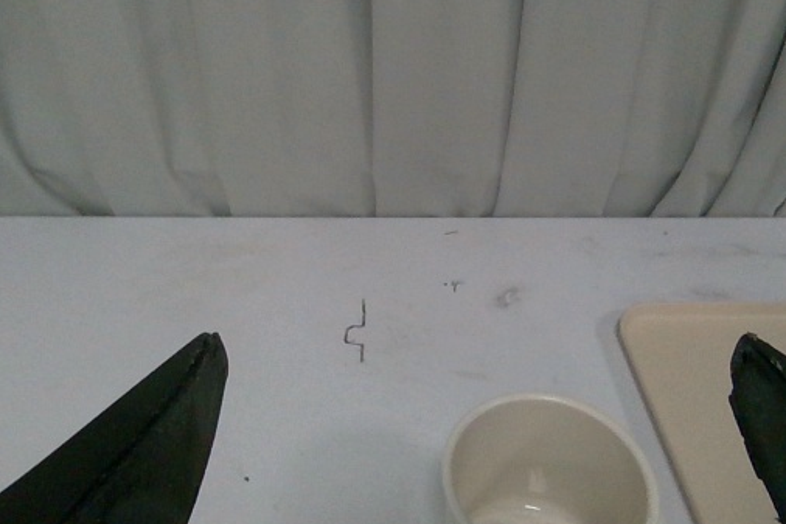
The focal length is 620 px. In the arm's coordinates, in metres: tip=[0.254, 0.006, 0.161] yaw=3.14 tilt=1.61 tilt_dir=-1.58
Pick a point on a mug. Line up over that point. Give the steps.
Mug: at (547, 485)
Going straight down, the gripper lands: below the image
Error right in the image ≈ 0.075 m
Error up in the image ≈ 0.152 m
Image right, in the arm's axes = (cos(yaw), sin(yaw)) = (cos(3.14), sin(3.14)) = (-1.000, 0.002)
Image up, in the arm's axes = (-sin(yaw), cos(yaw)) = (-0.002, -1.000)
Move = error right * image right + error up * image up = 0.075 * (-1.000, 0.002) + 0.152 * (-0.002, -1.000) = (-0.075, -0.152) m
Goal = tip + move = (0.254, 0.006) + (-0.075, -0.152) = (0.179, -0.146) m
Distance to move = sqrt((-0.075)^2 + (-0.152)^2) = 0.169 m
Lined up before moving (within 0.02 m)? 0.169 >= 0.02, so no
